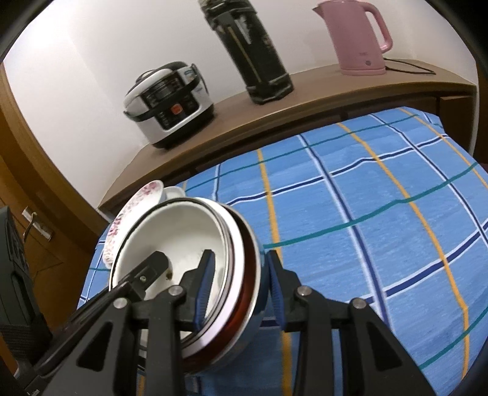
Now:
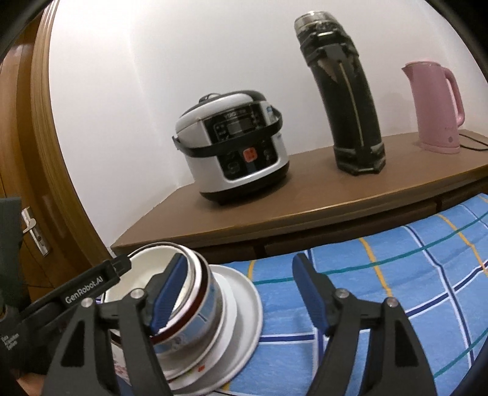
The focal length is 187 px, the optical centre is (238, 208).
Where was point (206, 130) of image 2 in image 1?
[143, 101]
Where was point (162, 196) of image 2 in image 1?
[130, 158]
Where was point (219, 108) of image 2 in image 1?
[149, 84]
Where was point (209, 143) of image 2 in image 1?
[147, 109]
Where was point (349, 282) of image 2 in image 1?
[238, 176]
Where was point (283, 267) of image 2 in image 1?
[203, 177]
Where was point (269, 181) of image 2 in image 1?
[195, 123]
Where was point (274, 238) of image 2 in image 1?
[201, 161]
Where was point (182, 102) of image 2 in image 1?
[129, 78]
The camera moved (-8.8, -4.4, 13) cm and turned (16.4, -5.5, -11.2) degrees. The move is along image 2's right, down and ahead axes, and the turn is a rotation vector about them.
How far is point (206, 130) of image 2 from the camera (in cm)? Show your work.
In image 1: (143, 101)
Lens distortion: too large to triangulate
Depth by eye: about 29.2 cm
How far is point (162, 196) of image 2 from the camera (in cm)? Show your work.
In image 1: (130, 158)
Lens distortion: too large to triangulate
Depth by eye: about 63.3 cm
